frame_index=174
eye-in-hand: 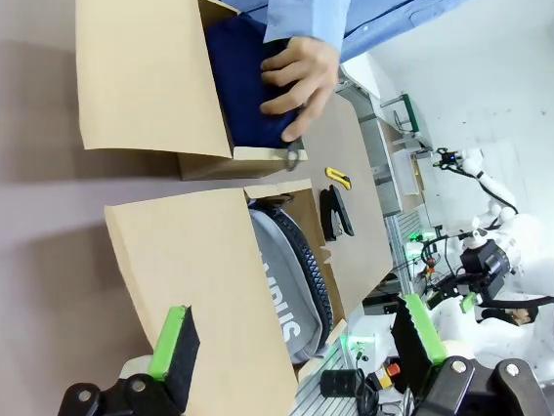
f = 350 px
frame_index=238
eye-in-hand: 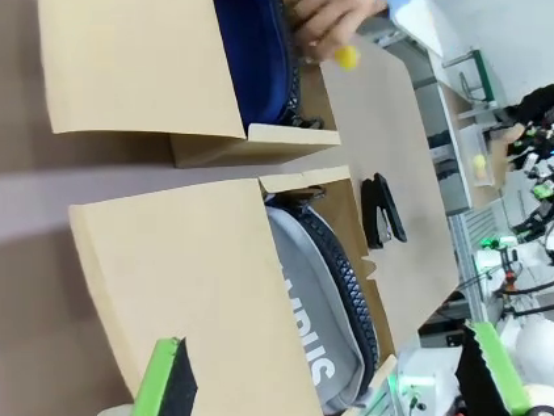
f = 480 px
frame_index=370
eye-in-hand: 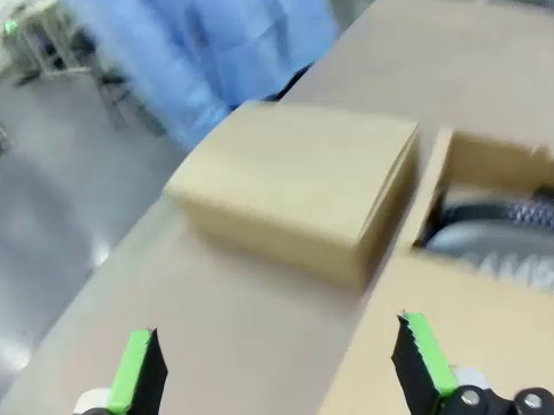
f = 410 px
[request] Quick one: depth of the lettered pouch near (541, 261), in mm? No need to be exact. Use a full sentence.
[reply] In this image, the depth of the lettered pouch near (541, 261) is roughly 294 millimeters.
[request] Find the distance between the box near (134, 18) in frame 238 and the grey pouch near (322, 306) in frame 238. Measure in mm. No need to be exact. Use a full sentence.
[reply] The 3D distance between the box near (134, 18) in frame 238 and the grey pouch near (322, 306) in frame 238 comes to 281 millimeters.
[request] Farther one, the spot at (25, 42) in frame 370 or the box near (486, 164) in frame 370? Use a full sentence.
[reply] Between the spot at (25, 42) in frame 370 and the box near (486, 164) in frame 370, the greater distance from the camera belongs to the spot at (25, 42) in frame 370.
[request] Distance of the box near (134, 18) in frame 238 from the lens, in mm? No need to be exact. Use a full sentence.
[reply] The z-distance from the camera to the box near (134, 18) in frame 238 is 297 millimeters.
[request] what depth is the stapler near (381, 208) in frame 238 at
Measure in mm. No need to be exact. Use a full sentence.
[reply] The distance from the camera to the stapler near (381, 208) in frame 238 is 769 millimeters.
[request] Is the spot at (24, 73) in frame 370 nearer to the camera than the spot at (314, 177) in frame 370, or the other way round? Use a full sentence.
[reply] Of the spot at (314, 177) in frame 370 and the spot at (24, 73) in frame 370, nearest the camera position is the spot at (314, 177) in frame 370.
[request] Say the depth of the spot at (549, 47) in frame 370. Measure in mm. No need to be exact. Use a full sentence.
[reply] Along the camera's viewing axis, the spot at (549, 47) in frame 370 is 665 millimeters out.
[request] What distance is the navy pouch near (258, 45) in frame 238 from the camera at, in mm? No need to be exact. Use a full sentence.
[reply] The depth of the navy pouch near (258, 45) in frame 238 is 457 millimeters.
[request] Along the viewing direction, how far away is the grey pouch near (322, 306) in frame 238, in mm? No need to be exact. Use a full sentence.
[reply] Looking through the camera, the grey pouch near (322, 306) in frame 238 is about 414 millimeters away.
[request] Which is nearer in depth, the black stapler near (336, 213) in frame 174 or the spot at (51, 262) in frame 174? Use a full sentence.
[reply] Comparing the black stapler near (336, 213) in frame 174 and the spot at (51, 262) in frame 174, the smaller distance from the camera belongs to the spot at (51, 262) in frame 174.
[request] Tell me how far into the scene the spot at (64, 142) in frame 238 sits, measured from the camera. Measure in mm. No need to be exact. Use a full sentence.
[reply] The range from the camera to the spot at (64, 142) in frame 238 is 345 millimeters.
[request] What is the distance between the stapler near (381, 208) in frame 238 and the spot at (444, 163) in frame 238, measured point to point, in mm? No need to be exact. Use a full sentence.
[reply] The direct distance between the stapler near (381, 208) in frame 238 and the spot at (444, 163) in frame 238 works out to 1635 millimeters.
